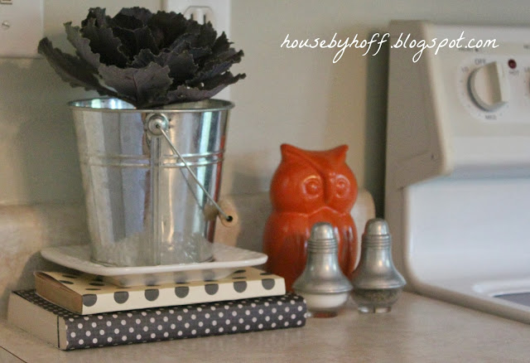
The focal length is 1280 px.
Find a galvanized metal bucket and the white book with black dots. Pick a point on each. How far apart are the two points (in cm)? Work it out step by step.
Galvanized metal bucket: at (151, 179), depth ≈ 107.3 cm
White book with black dots: at (151, 297), depth ≈ 105.1 cm
Offset in the image plane ≈ 9.7 cm
Depth offset = 107.3 - 105.1 = 2.2 cm
Distance = √(offset in the image plane² + depth offset²) = √(9.7² + 2.2²) = 9.9 cm
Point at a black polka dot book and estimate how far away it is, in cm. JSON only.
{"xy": [151, 320], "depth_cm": 103.9}
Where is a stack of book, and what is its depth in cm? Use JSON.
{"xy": [151, 309], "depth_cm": 105.2}
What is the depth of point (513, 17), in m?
1.404
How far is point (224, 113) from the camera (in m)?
1.108
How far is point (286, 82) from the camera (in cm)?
127.7
